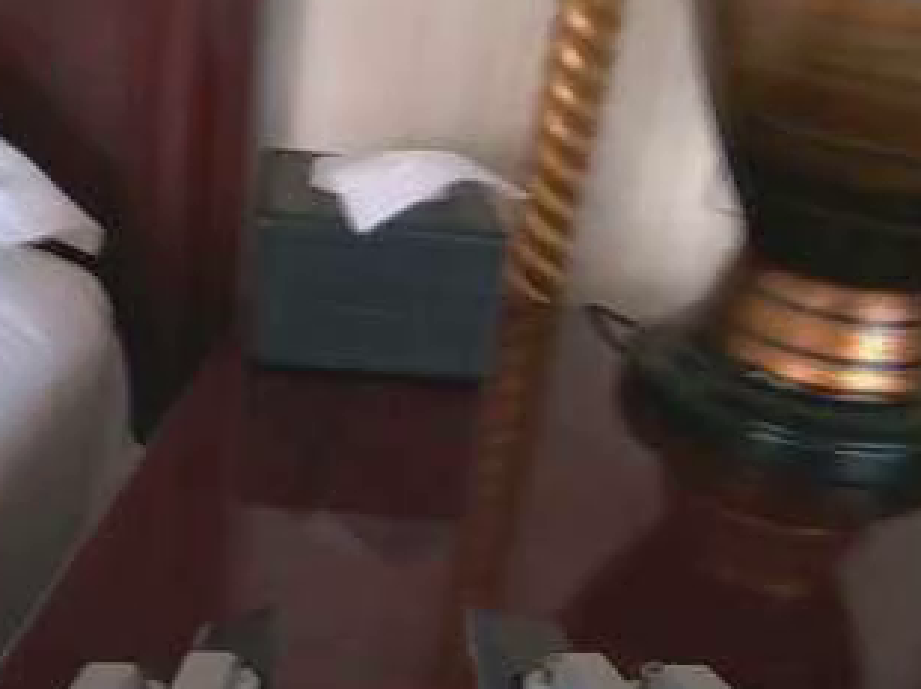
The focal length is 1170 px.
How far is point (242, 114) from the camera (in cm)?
77.7
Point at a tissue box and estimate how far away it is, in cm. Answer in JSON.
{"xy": [399, 298], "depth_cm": 59.4}
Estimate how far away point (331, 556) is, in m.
0.470
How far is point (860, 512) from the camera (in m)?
0.535
